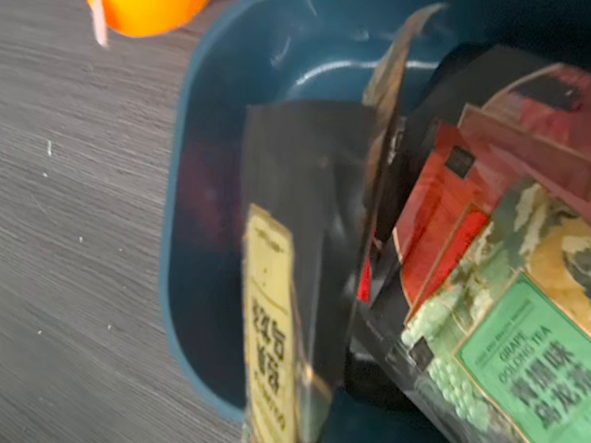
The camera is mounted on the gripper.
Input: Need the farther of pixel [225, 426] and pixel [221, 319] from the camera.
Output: Pixel [225, 426]
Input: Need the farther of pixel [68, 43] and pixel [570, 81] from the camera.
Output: Pixel [68, 43]
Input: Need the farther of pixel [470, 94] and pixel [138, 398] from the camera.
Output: Pixel [138, 398]
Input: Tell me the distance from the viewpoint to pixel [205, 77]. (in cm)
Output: 23.1 centimetres
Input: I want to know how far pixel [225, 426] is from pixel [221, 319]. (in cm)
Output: 8.6 centimetres
